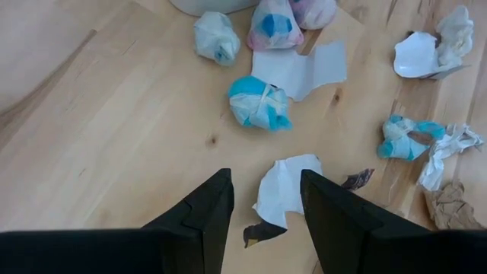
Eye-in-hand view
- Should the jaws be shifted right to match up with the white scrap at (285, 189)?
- yep
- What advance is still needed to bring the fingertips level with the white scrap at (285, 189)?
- 9.9 centimeters in the pointing direction.
